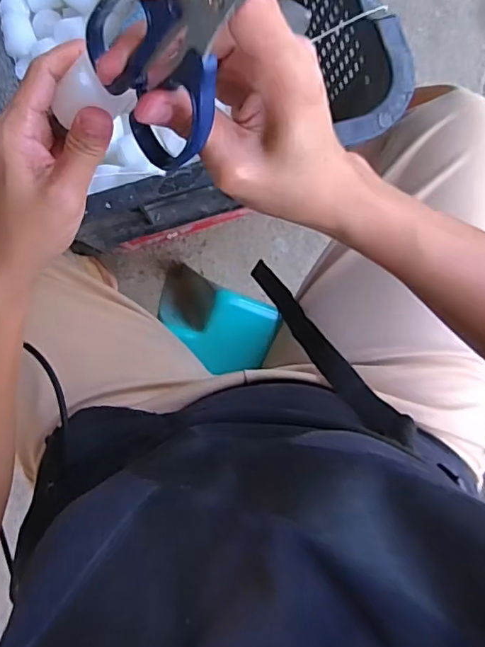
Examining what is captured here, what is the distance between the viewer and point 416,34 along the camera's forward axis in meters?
1.008

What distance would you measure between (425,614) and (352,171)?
0.178 m

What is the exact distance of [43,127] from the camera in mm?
264

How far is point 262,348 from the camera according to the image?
23.38 inches

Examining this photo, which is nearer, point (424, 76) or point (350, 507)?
point (350, 507)

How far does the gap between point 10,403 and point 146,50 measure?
24.1cm

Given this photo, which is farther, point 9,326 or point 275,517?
point 9,326

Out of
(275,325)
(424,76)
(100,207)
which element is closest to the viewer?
(100,207)

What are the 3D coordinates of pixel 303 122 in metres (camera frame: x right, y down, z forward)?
(0.026, -0.086, 0.215)

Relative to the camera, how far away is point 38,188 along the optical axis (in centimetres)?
25.3

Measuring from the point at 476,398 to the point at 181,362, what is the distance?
0.261m

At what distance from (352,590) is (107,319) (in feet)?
1.122

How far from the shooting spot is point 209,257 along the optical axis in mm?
991

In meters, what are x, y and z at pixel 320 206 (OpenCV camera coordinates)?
(0.036, -0.058, 0.253)

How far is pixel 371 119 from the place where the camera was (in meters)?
0.392

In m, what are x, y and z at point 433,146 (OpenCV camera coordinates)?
(0.183, -0.177, 0.518)

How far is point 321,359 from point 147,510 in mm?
254

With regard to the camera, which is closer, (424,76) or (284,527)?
(284,527)

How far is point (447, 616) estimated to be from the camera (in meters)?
0.221

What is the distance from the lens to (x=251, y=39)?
18.7 cm

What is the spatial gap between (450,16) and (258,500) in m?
1.087

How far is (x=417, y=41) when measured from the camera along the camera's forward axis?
1015mm

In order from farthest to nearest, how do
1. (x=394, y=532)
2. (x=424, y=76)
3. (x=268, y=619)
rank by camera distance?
(x=424, y=76) → (x=394, y=532) → (x=268, y=619)
